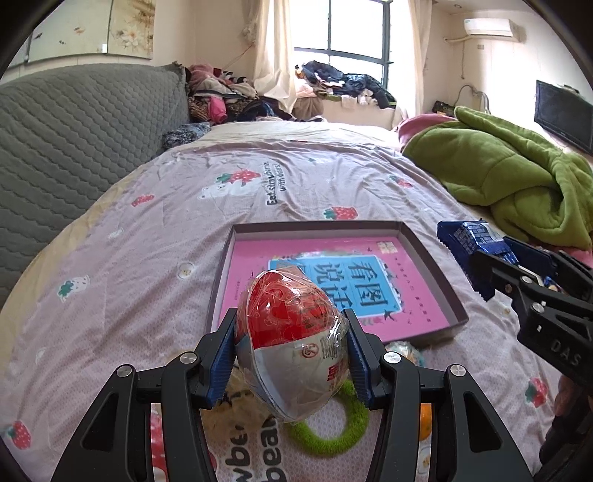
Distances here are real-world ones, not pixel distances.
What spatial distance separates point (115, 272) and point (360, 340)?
38.7 cm

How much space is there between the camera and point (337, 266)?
0.329 m

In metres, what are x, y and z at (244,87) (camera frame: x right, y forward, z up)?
(-0.442, 1.634, 1.511)

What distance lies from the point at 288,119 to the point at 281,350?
2.320m

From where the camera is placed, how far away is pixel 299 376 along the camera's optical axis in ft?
0.260

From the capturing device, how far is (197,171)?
608 mm

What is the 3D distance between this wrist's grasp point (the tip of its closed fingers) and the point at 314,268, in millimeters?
197

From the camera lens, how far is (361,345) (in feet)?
0.277

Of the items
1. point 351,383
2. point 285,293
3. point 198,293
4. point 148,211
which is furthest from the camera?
point 148,211

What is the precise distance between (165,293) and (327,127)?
4.433 ft

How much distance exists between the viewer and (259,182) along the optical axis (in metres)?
0.544

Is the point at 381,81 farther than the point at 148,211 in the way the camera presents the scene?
Yes

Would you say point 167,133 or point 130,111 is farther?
point 167,133

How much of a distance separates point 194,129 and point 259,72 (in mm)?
1409

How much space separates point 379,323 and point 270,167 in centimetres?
53.0

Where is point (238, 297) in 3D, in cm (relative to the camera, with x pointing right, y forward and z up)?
(-6.9, 28.3, -5.4)

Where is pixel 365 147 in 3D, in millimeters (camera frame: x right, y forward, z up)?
(303, 842, 443)

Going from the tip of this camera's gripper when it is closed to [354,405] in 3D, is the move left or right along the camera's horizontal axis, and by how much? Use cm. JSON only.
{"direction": "right", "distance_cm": 5.3}

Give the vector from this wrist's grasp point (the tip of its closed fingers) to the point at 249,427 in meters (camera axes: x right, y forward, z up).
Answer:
(-0.035, 0.015, -0.106)

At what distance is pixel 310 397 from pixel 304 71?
304.1 centimetres

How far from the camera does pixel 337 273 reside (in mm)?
318

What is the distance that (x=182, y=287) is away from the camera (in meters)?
0.287

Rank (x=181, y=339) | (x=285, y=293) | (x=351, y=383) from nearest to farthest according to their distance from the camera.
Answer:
1. (x=285, y=293)
2. (x=351, y=383)
3. (x=181, y=339)

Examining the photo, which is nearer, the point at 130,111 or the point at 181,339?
the point at 181,339

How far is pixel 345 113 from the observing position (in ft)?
7.803

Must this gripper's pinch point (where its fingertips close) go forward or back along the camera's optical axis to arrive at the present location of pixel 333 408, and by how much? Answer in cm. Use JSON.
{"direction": "forward", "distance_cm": 4.2}

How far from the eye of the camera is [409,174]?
625mm
